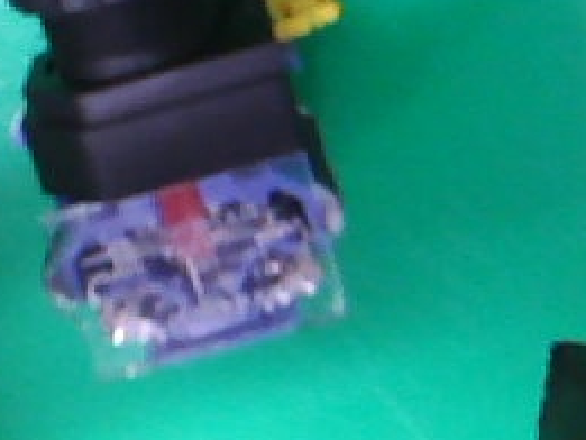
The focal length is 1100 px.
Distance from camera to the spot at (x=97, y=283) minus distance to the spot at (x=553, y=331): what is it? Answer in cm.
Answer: -4.7
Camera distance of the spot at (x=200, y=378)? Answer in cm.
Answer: 17.7
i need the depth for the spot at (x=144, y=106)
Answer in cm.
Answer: 12.5
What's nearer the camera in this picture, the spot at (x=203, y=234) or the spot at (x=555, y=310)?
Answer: spot at (x=203, y=234)
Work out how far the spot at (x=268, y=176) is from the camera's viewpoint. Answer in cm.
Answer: 13.2
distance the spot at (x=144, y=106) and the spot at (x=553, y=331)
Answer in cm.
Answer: 8.8
